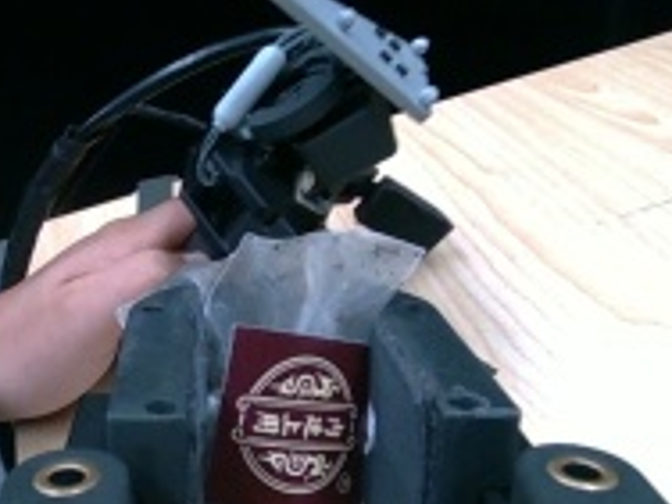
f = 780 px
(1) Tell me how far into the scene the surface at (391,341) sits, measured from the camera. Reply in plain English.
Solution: The depth of the surface at (391,341) is 9.1 centimeters.
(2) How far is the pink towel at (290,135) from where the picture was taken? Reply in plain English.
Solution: I can't answer that: there isn't a pink towel in the photo.
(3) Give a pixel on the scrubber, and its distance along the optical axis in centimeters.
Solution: I can't tell, because I don't see any scrubber.
